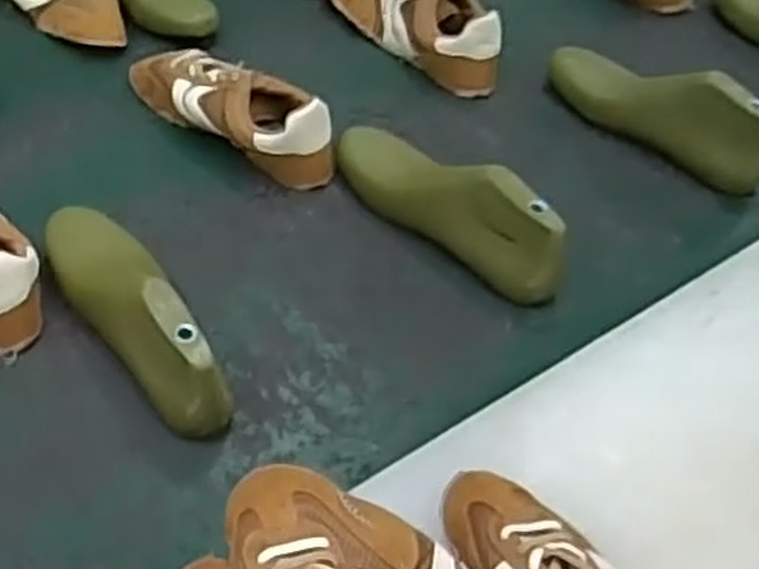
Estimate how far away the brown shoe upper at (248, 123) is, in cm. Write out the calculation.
Opposite edges: (131, 64), (332, 177)
Actual span ≈ 22.3 cm
Apparent span = √((332 - 131)² + (177 - 64)²) = 231 px
Focal length ≈ 930 px
Distance from the camera = focal length · actual span / apparent span = 930 · 22.3 / 231 = 89.8 cm
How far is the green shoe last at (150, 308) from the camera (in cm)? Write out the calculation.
Opposite edges: (56, 210), (227, 426)
Actual span ≈ 21.4 cm
Apparent span = √((227 - 56)² + (426 - 210)²) = 275 px
Distance from the camera = focal length · actual span / apparent span = 930 · 21.4 / 275 = 72.4 cm
